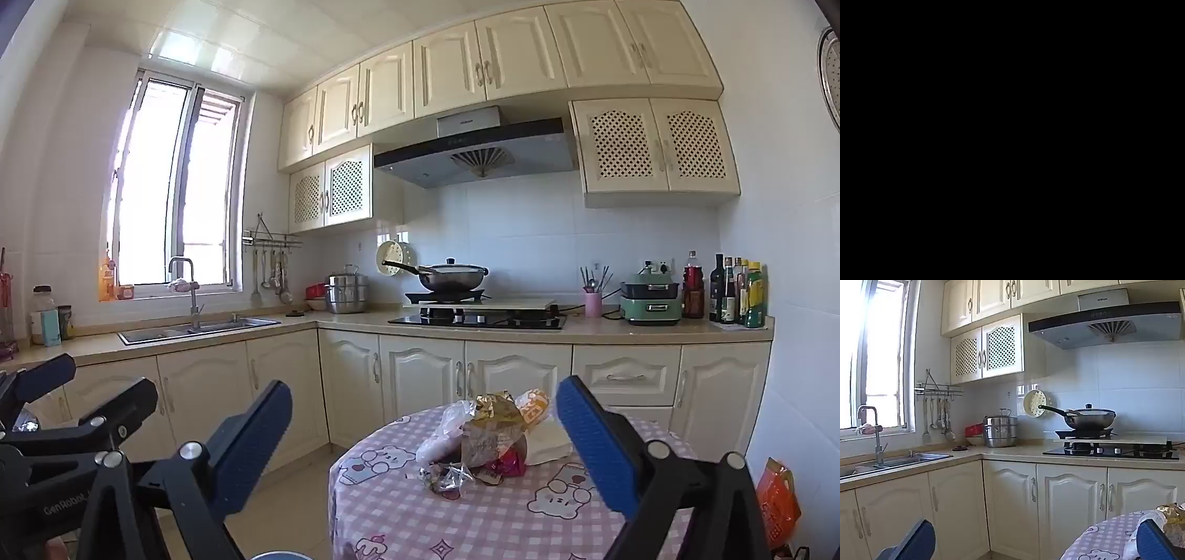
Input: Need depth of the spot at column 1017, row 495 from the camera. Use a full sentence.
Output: The photo places the spot at column 1017, row 495 at a depth of 1.47 m.
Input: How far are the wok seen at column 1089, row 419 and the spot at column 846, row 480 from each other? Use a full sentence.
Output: As the crow flies, the wok seen at column 1089, row 419 to the spot at column 846, row 480 is 1.32 m.
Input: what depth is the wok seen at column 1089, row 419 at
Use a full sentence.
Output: The wok seen at column 1089, row 419 is at a depth of 1.43 m.
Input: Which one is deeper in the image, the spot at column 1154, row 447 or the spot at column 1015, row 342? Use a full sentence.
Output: As for the spot at column 1015, row 342 and the spot at column 1154, row 447, the farther away is the spot at column 1015, row 342.
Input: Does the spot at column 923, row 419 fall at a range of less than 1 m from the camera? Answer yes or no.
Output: No
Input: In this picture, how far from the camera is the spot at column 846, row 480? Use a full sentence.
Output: Seen from the camera, the spot at column 846, row 480 lies at a depth of 0.92 m.
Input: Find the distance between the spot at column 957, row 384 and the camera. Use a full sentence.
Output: The distance between the lens and the spot at column 957, row 384 is 2.13 m.
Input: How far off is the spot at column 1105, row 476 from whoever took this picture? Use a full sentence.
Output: From the lens, the spot at column 1105, row 476 is about 1.16 m away.
